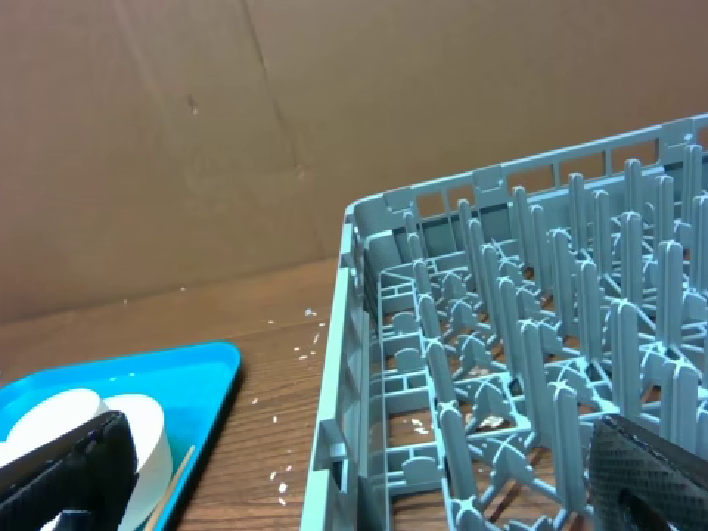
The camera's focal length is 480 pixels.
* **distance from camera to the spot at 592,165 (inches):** 19.3
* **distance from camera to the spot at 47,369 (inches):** 21.0
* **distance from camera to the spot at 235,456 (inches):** 14.3
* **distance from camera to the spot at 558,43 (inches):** 20.3
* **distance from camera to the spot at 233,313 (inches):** 22.8
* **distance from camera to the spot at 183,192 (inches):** 24.9
